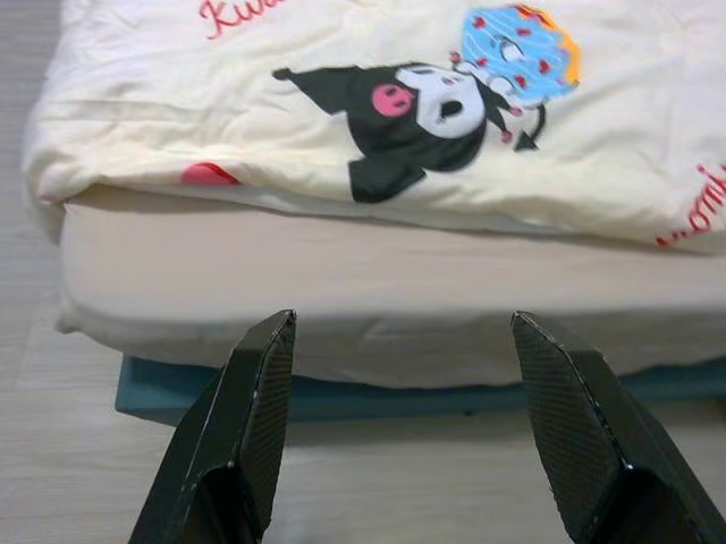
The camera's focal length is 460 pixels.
depth to pixel [154, 77] ... 46.5 centimeters
pixel [656, 40] depth value ... 47.8 centimeters
distance from camera to pixel [231, 183] ... 42.4 centimeters
pixel [157, 226] or pixel [102, 30] in front ... pixel [157, 226]
direct distance pixel [231, 183]–pixel [102, 30] ... 26.1 centimeters
pixel [235, 524] vs pixel [175, 102] closest ... pixel [235, 524]
pixel [656, 40]–pixel [154, 77] distance ... 51.7 centimeters
